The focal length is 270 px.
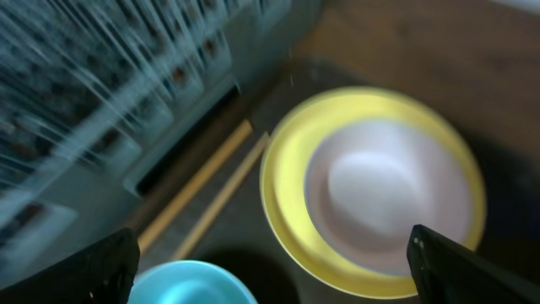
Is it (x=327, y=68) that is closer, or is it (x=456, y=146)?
(x=456, y=146)

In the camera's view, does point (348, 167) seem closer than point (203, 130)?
Yes

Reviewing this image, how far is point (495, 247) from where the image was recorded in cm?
22.8

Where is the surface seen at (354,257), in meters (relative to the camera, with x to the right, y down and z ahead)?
(0.074, 0.091, 0.232)

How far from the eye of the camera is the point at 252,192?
26.8 cm

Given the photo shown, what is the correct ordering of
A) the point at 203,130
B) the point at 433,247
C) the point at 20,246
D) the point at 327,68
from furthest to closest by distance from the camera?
1. the point at 327,68
2. the point at 203,130
3. the point at 20,246
4. the point at 433,247

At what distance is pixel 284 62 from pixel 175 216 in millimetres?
211

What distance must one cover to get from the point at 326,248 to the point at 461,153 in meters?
0.15

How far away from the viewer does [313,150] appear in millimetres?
270

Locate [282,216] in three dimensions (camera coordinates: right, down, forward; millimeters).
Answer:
(13, 60, 248)

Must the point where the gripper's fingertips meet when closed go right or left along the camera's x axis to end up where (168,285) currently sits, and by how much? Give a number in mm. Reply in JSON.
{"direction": "left", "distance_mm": 78}

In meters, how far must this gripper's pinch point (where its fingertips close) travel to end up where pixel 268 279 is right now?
0.16

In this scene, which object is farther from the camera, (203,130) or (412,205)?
(203,130)

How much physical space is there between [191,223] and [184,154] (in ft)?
0.23

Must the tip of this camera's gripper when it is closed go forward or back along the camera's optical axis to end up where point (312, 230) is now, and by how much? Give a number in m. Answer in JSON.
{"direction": "forward", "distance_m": 0.151}

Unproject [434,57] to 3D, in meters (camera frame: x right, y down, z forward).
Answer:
(0.196, -0.109, 0.318)

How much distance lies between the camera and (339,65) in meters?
0.33

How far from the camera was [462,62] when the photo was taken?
0.31 m

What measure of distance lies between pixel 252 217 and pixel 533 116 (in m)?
0.30

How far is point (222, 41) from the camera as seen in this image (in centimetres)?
24.5

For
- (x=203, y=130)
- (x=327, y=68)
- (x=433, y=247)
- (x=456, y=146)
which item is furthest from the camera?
(x=327, y=68)

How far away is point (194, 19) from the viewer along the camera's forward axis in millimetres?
215

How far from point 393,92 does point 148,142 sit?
0.26 meters

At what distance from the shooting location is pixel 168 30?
0.667 ft

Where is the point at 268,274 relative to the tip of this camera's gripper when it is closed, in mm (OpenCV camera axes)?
(1, 73, 142)

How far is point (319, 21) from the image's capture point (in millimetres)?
360

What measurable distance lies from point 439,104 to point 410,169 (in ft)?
0.30
